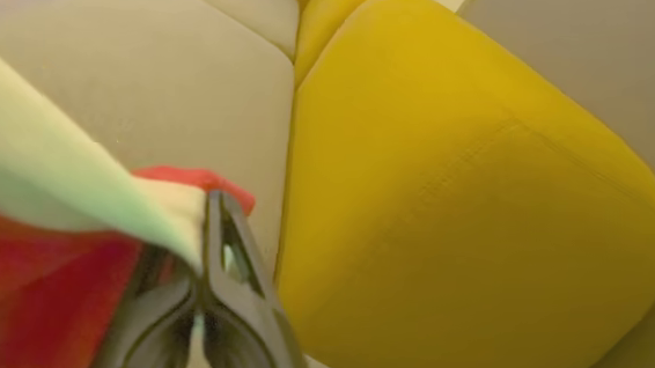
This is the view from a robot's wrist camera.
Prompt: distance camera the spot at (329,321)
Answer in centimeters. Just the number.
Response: 69.4

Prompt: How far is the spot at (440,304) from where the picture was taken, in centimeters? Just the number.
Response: 66.8

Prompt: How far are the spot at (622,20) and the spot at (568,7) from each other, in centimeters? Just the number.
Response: 21.6

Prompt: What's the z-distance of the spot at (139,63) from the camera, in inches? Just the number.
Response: 37.4

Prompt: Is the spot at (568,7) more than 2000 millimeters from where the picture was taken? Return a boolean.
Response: false

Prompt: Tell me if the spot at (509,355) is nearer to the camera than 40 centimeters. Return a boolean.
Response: false

